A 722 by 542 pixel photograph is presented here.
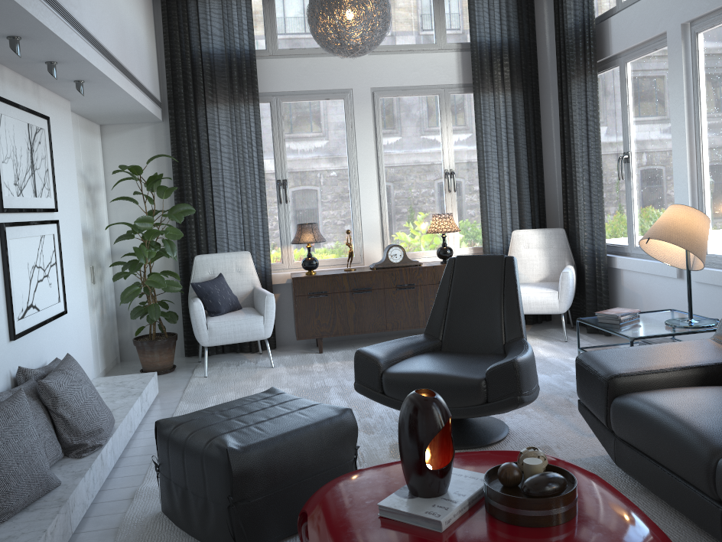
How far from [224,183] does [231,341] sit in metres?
1.31

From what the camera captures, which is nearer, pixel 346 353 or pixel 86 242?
pixel 86 242

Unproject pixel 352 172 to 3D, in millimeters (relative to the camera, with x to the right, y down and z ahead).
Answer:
(-67, -820, 5620)

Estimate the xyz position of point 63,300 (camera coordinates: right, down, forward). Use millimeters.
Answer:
(-1635, 160, 3762)

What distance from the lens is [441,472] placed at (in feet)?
5.99

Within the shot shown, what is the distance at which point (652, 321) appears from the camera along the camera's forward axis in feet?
11.8

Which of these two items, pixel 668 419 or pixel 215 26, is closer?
pixel 668 419

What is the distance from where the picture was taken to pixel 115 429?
10.7ft

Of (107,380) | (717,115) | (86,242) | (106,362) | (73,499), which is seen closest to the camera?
(73,499)

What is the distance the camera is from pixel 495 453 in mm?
2234

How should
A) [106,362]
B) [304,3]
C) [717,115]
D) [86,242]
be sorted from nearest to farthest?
[717,115], [86,242], [106,362], [304,3]

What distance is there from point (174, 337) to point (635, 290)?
3.35 metres

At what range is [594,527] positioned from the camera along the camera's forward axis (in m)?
1.70

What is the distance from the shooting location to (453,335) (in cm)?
353

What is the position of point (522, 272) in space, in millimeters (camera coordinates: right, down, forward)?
(1342, 8, 5608)

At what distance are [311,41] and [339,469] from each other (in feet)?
13.0

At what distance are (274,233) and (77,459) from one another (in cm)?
297

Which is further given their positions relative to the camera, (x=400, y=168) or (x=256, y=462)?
(x=400, y=168)

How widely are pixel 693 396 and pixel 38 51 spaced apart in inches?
118

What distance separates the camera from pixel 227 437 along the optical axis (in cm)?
234

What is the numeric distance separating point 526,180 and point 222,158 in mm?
2524

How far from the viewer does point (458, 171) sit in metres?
5.77

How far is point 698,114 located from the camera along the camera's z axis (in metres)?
3.99
